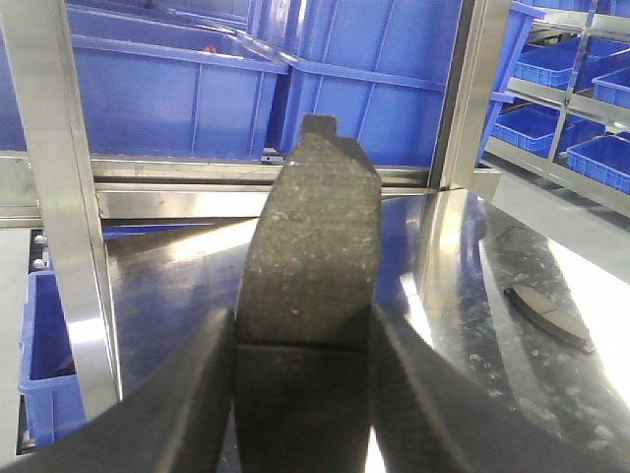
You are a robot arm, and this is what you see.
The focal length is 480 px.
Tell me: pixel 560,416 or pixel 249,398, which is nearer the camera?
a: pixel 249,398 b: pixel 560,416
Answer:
a
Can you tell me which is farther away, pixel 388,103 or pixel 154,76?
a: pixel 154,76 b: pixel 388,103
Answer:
b
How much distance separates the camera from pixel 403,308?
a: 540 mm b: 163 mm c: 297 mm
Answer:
a
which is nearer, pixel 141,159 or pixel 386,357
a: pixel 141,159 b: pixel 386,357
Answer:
b
